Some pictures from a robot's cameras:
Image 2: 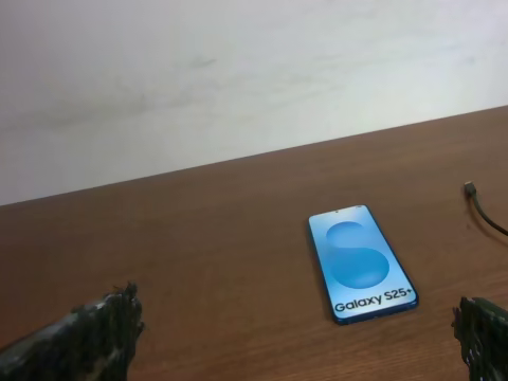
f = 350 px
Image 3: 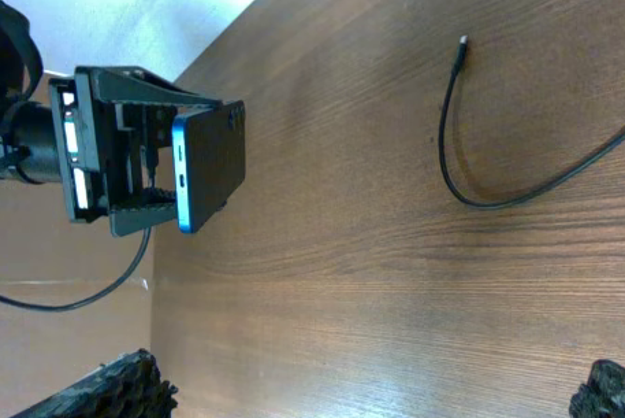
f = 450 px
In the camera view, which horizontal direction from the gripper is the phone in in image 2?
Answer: right
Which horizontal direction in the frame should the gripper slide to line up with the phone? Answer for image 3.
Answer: left
